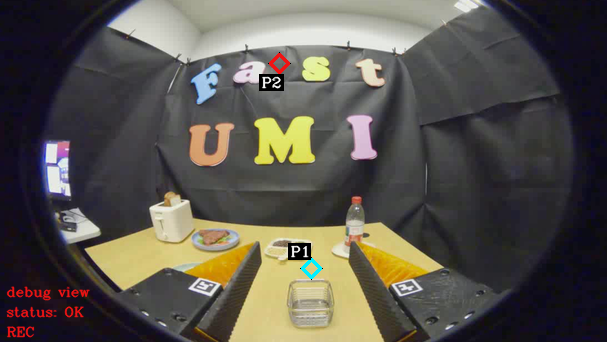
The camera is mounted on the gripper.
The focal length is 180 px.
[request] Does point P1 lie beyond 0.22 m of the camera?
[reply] yes
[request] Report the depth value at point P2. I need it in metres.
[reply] 1.013 m
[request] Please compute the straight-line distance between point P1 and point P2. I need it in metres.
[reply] 1.315 m
